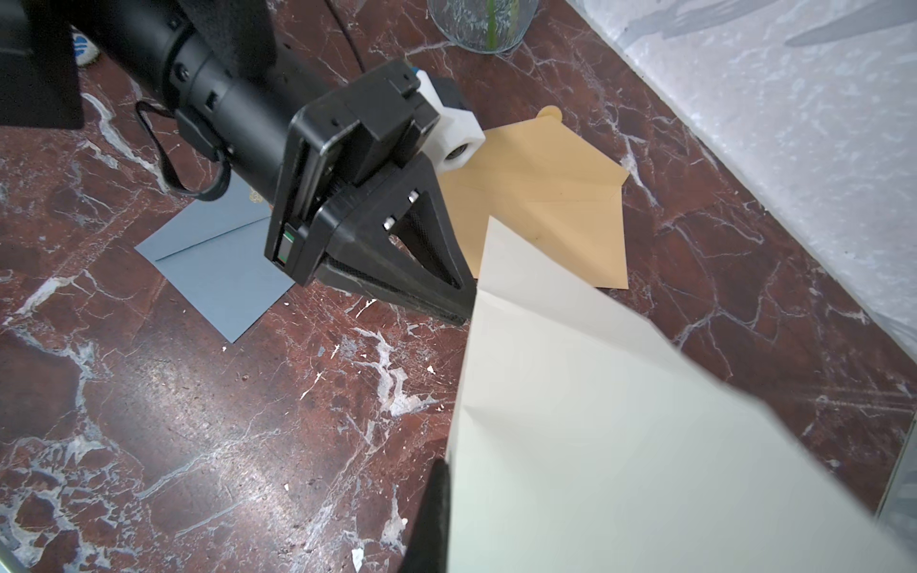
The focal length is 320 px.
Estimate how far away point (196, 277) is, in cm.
27.7
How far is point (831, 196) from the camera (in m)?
0.38
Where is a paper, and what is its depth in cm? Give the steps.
Position in the image: (205, 249)
Endpoints: (184, 209), (275, 301)
Span in the image = √((275 − 184)² + (301 − 209)²) = 129 px
Actual span ≈ 11.0 cm
Depth = focal length × actual span / span in the image = 320 × 11.0 / 129 = 27.3 cm
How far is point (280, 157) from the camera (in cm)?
13.1
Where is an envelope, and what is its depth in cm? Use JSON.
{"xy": [536, 180], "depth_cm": 35.1}
